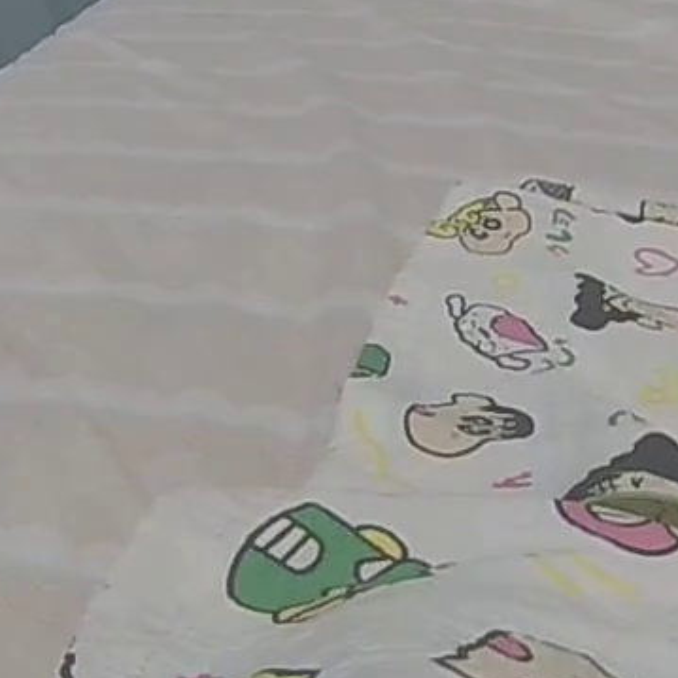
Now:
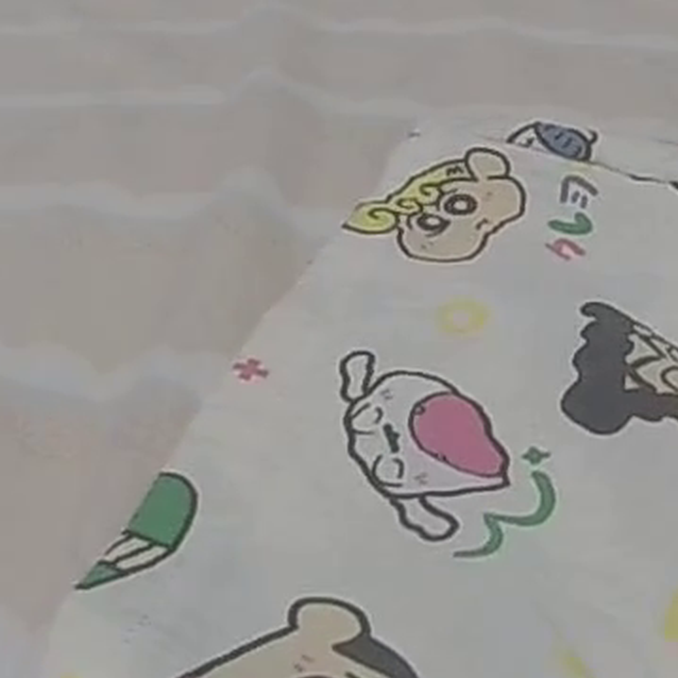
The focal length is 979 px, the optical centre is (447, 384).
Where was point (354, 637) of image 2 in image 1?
[486, 407]
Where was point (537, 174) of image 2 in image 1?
[537, 207]
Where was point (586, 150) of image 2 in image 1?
[566, 194]
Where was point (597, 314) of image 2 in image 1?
[584, 280]
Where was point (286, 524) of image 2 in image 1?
[437, 365]
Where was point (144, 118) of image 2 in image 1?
[265, 168]
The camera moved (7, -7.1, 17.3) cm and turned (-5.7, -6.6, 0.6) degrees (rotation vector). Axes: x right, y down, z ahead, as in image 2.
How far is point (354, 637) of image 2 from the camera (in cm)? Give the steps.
In image 1: (486, 407)
Lens distortion: small
Corrected for the turn = (486, 407) rotated by (5.7, 6.6, -0.6) degrees = (600, 308)
Disparity in y = 308 − 637 = -329 px
Pixels from centre = 308 − 384 = -76 px
Depth = (focal length × move down − pixels from centre × move ahead) / disparity = (979 × (-7.1) − (-76) × 17.3) / (-329) = (-6950.9 − (-1314.8)) / (-329) = -5636.1 / (-329) = 17.1 cm
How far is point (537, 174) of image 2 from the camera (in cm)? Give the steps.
In image 1: (537, 207)
Lens distortion: small
Corrected for the turn = (537, 207) rotated by (5.7, 6.6, -0.6) degrees = (654, 98)
Disparity in x = 654 − 537 = 117 px
Pixels from centre = 654 − 447 = 207 px
Depth = (focal length × move right − pixels from centre × move ahead) / disparity = (979 × 7 − 207 × 17.3) / 117 = (6853 − 3581.1) / 117 = 3271.9 / 117 = 28.0 cm
